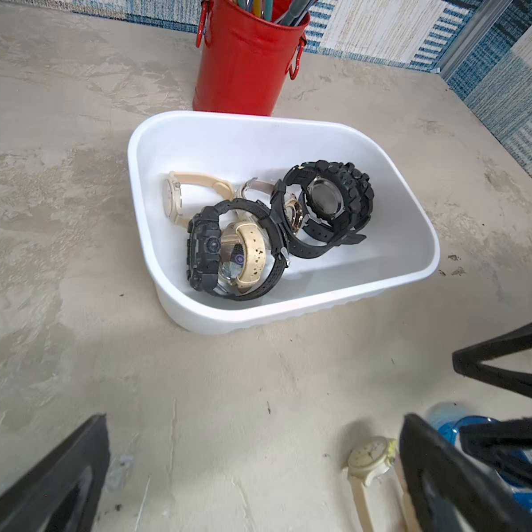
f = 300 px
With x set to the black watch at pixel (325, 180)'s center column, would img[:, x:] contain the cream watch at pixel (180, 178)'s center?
no
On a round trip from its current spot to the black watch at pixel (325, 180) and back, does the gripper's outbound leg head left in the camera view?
no
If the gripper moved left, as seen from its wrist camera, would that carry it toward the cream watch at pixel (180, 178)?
yes
